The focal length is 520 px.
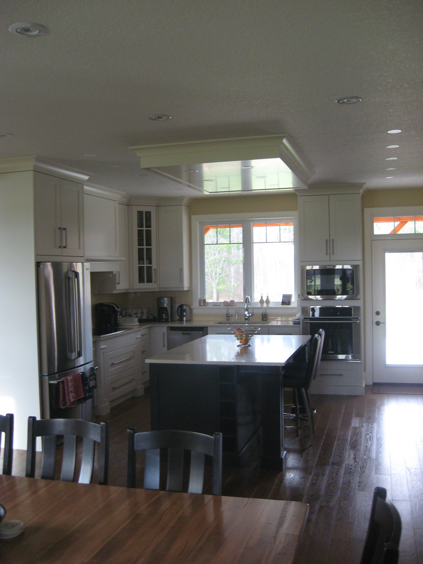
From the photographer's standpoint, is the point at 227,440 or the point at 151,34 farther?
the point at 227,440

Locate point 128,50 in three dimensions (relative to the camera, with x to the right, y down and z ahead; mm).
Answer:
(-381, -1060, 2371)

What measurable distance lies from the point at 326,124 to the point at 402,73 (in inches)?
38.3

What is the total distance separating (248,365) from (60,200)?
95.4 inches

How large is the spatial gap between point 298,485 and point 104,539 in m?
2.41

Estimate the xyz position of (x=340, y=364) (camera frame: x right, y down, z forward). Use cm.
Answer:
(162, 104, 652)

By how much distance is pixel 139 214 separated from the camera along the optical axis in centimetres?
718

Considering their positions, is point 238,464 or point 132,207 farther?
point 132,207

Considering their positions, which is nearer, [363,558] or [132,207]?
[363,558]

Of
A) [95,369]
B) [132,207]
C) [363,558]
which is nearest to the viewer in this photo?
[363,558]

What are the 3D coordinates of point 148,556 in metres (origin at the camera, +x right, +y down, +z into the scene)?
(-0.19, 0.83, 1.57)

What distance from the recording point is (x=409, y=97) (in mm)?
3105

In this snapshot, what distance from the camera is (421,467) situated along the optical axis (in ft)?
13.4

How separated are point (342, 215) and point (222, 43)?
4.48 m

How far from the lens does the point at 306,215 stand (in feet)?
21.6

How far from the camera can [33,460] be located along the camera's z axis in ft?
7.80

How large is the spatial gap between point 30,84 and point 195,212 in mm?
4792

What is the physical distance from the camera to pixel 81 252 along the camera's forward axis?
524 centimetres

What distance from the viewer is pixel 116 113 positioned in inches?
129

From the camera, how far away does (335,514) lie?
3314mm

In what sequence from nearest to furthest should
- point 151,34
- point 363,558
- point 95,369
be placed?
point 363,558 → point 151,34 → point 95,369

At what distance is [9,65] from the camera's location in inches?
99.0

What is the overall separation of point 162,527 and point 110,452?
302cm
